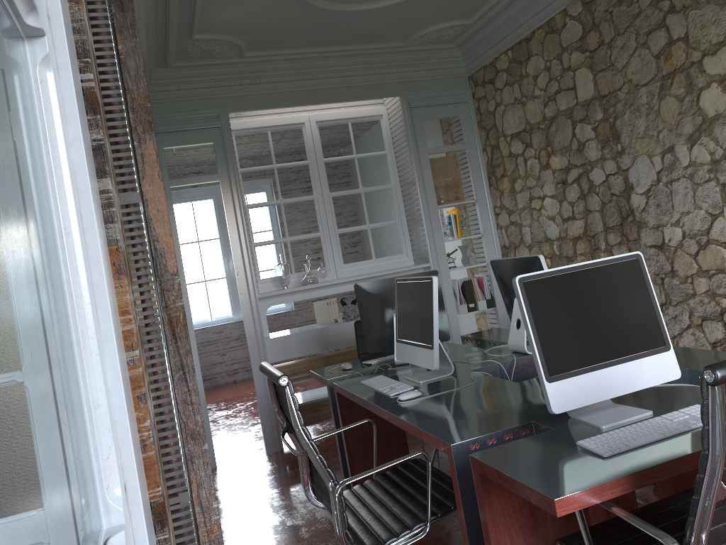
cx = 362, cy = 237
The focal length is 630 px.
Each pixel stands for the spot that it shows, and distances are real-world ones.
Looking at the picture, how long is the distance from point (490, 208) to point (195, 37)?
284cm

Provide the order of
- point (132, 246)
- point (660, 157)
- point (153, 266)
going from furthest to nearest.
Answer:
point (660, 157)
point (153, 266)
point (132, 246)

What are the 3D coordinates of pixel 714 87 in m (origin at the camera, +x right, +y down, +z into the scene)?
(1.83, -0.78, 3.27)

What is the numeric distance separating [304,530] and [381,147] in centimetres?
339

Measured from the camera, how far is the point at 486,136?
5510mm

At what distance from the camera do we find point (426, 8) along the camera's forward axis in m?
4.43

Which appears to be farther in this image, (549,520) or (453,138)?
(453,138)

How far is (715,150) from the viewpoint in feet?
10.9

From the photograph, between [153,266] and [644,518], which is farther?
[153,266]

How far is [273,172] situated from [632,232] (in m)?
2.89

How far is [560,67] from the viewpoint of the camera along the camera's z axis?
441 centimetres

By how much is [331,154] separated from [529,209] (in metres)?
1.77

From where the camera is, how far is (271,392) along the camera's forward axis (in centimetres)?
242

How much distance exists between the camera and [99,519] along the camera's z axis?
1.57 feet

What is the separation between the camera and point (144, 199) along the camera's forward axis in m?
1.94

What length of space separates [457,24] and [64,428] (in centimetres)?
481

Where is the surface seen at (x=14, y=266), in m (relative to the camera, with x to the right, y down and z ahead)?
(-0.19, 0.02, 0.34)

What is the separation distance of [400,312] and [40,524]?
2.91m

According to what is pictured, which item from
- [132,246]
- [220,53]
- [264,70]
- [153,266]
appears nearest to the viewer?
[132,246]

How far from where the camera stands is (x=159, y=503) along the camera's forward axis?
664 millimetres

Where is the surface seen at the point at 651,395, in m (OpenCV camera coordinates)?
(0.96, 0.53, 2.09)

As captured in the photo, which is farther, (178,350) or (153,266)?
(153,266)

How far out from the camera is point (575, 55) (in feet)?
13.9
